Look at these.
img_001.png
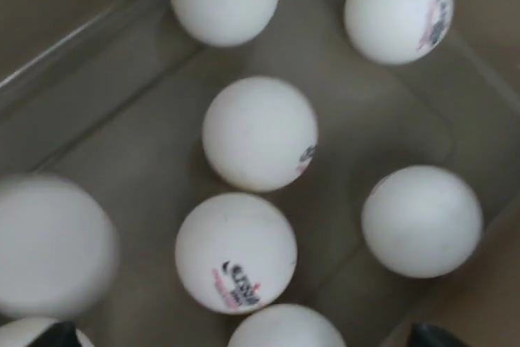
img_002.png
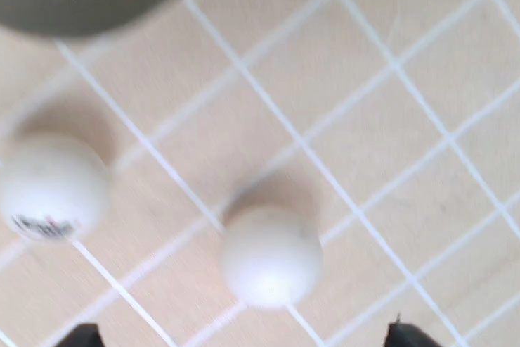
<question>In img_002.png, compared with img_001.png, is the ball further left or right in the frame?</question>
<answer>Left</answer>
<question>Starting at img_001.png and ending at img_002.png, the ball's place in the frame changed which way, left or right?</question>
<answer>Left</answer>
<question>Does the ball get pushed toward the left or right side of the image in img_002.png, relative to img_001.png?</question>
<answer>Left</answer>
